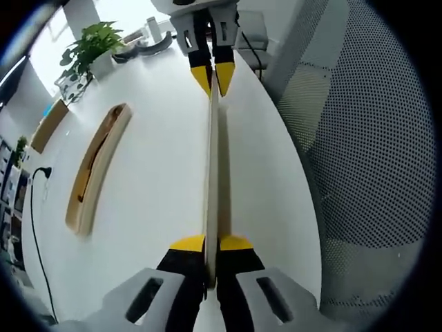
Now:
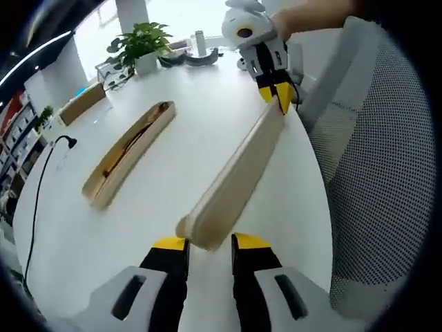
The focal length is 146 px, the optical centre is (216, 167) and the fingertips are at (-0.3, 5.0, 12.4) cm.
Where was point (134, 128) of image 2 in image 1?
[93, 144]
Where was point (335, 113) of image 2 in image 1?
[306, 73]
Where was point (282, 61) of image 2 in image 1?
[227, 36]
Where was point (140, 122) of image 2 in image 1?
[98, 135]
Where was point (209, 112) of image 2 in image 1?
[166, 103]
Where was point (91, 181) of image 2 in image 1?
[70, 211]
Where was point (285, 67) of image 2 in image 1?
[231, 43]
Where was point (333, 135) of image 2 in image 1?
[306, 99]
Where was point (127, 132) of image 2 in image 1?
[88, 150]
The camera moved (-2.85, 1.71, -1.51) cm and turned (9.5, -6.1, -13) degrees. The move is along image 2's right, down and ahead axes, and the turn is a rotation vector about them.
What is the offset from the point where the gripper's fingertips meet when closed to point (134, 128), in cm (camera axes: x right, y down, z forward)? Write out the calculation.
Match in image 1: (93, 144)
Lens distortion: too large to triangulate
Estimated depth ~ 23.0 cm
Right of the camera ~ -14.9 cm
Down from the camera ~ -6.9 cm
Offset = (right, down, depth) - fingertips = (-14.9, -6.9, 23.0) - (-0.3, 5.0, 12.4) = (-14.6, -11.9, 10.6) cm
Between the fingers? no
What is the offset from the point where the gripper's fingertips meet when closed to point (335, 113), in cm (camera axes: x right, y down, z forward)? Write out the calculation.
Match in image 1: (306, 73)
Lens distortion: too large to triangulate
Estimated depth ~ 17.7 cm
Right of the camera ~ 20.9 cm
Down from the camera ~ -9.3 cm
Offset = (right, down, depth) - fingertips = (20.9, -9.3, 17.7) - (-0.3, 5.0, 12.4) = (21.2, -14.3, 5.3) cm
Between the fingers? no
